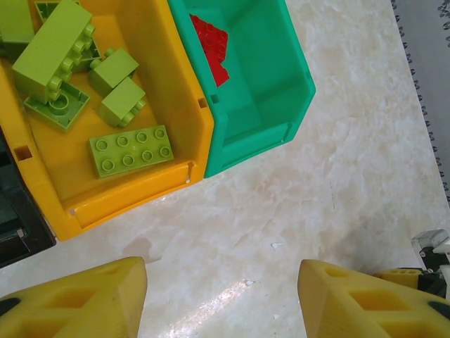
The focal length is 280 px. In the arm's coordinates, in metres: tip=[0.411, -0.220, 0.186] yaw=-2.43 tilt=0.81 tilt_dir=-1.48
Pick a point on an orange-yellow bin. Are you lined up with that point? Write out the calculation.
Orange-yellow bin: at (75, 201)
Going straight down, the gripper lands at: (118, 239)
Gap right in the image ≈ -0.038 m
Gap up in the image ≈ 0.029 m
Image right, in the arm's axes = (cos(yaw), sin(yaw)) = (cos(-2.43), sin(-2.43)) = (-0.757, -0.653)
Image up, in the arm's axes = (-sin(yaw), cos(yaw)) = (0.653, -0.757)
Move = gap right × image right + gap up × image up = -0.038 × (-0.757, -0.653) + 0.029 × (0.653, -0.757) = (0.048, 0.003) m
Target = tip + move = (0.411, -0.220) + (0.048, 0.003) = (0.459, -0.217) m
Length of the move = √(0.048² + 0.003²) = 0.048 m
Lined up (within 0.02 m)? 0.048 ≥ 0.02, so no
